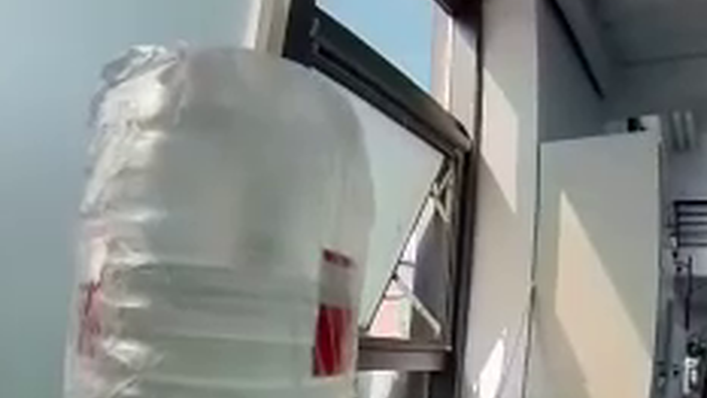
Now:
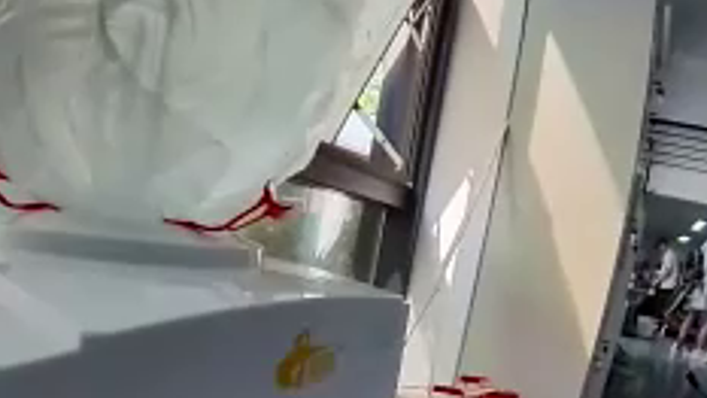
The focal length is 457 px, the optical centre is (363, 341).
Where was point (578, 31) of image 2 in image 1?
[588, 187]
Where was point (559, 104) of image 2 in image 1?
[579, 261]
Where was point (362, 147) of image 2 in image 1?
[401, 329]
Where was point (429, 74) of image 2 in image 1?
[456, 243]
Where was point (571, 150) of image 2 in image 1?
[595, 304]
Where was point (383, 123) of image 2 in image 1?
[420, 292]
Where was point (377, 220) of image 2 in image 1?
[422, 384]
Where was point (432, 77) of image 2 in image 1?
[459, 246]
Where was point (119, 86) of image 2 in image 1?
out of view
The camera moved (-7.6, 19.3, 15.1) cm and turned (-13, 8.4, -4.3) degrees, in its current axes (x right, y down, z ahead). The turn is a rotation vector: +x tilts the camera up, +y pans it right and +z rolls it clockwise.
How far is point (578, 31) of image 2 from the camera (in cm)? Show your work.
Same point in image 1: (588, 187)
Lens distortion: too large to triangulate
Depth by eye ≈ 120.0 cm
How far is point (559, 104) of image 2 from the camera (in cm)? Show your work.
Same point in image 1: (579, 261)
Lens distortion: too large to triangulate
Depth by eye ≈ 126.5 cm
